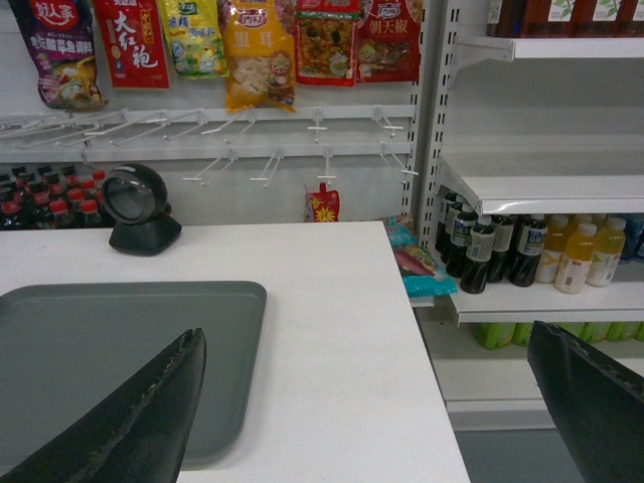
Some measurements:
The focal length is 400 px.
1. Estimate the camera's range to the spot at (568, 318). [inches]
38.6
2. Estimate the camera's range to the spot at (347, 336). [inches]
18.5
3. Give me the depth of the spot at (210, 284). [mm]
533
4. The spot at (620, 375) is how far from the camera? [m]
0.081
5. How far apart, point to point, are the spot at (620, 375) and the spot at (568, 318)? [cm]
105.1
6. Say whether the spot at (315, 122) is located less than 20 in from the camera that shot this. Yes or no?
No.
